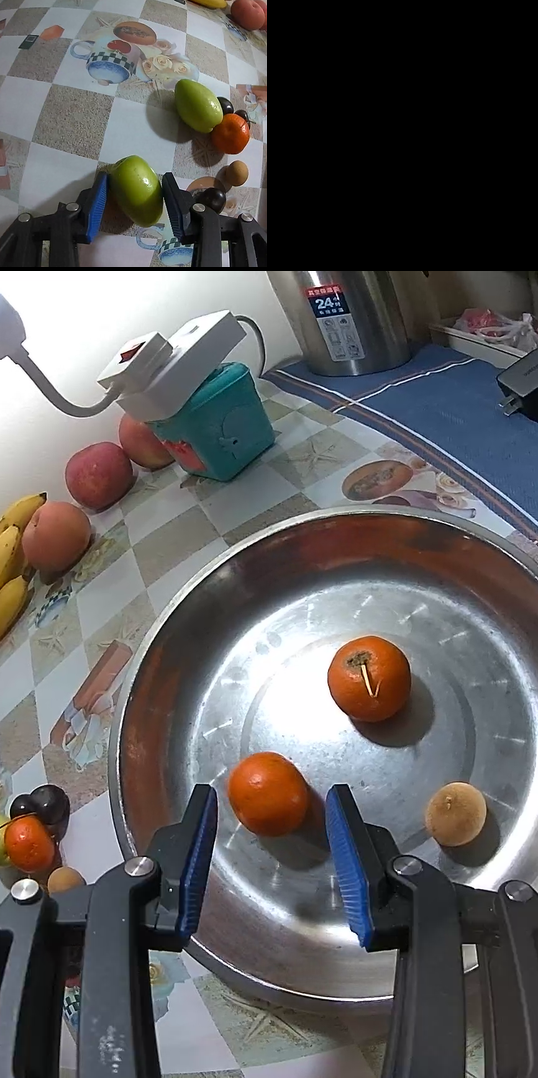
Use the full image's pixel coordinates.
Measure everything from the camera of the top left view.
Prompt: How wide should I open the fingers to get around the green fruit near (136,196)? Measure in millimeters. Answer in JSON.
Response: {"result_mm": 34}

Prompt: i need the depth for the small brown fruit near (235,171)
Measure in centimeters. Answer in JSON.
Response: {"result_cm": 13.5}

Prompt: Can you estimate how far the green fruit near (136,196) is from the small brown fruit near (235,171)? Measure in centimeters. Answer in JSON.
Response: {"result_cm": 10.3}

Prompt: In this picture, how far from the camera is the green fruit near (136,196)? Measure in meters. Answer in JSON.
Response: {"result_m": 0.101}

